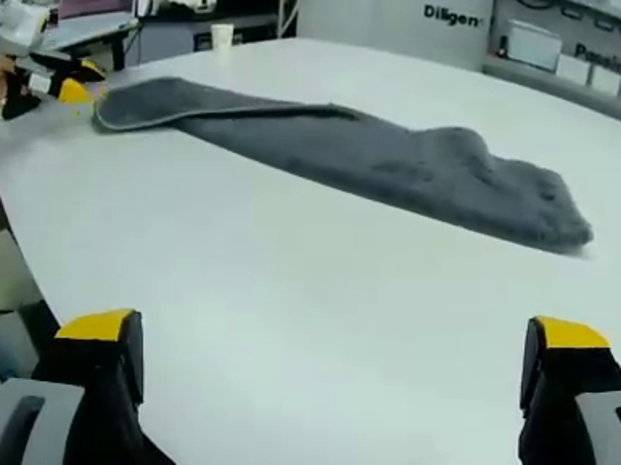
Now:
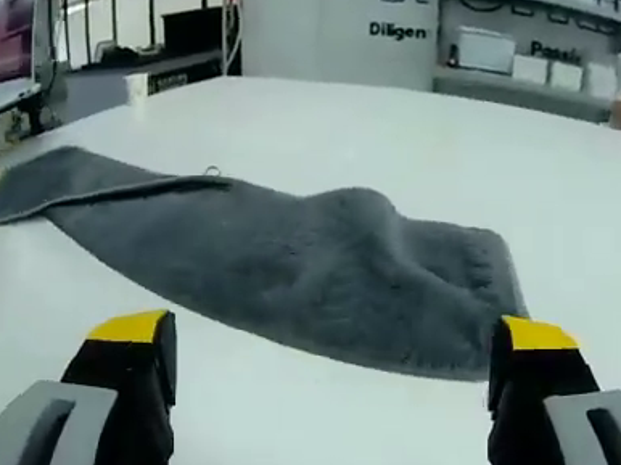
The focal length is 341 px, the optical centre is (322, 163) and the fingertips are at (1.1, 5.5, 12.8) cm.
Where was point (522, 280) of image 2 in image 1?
[578, 203]
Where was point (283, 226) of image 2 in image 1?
[408, 146]
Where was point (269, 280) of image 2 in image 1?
[409, 177]
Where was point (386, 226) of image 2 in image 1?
[485, 155]
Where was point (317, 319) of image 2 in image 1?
[451, 203]
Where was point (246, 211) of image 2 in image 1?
[375, 133]
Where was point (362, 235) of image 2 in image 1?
[470, 158]
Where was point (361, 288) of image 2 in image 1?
[476, 189]
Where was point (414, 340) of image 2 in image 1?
[516, 222]
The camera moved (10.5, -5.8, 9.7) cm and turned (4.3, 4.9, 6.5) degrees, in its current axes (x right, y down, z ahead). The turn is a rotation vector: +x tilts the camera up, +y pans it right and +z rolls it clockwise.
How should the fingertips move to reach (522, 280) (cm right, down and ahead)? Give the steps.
Match in image 1: (578, 203)
Lens distortion: too large to triangulate
Depth by eye ≈ 24.8 cm
Right of the camera ≈ 17.5 cm
Down from the camera ≈ 10.3 cm
Offset = (right, down, depth) - fingertips = (17.5, 10.3, 24.8) - (1.1, 5.5, 12.8) = (16.4, 4.8, 12.0) cm
Between the fingers? no
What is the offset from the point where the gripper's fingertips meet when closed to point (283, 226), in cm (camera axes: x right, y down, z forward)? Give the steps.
Match in image 1: (408, 146)
Lens distortion: small
Corrected for the turn = (408, 146) rotated by (-4.3, -4.9, -6.5) degrees = (377, 164)
Disparity in x = 377 - 283 = 94 px
Pixels from centre = 377 - 322 = 55 px
Depth = (focal length × move right - pixels from centre × move ahead) / disparity = (341 × 10.5 - 55 × 9.7) / 94 = (3580.5 - 533.5) / 94 = 3047 / 94 = 32.4 cm
Right of the camera = (x - centre x) × depth / focal length = (283 - 322) × 32.4 / 341 = -3.7 cm
Down from the camera = (y - centre y) × depth / focal length = (226 - 163) × 32.4 / 341 = 6.0 cm
Offset = (right, down, depth) - fingertips = (-3.7, 6.0, 32.4) - (1.1, 5.5, 12.8) = (-4.8, 0.5, 19.6) cm
Between the fingers? no
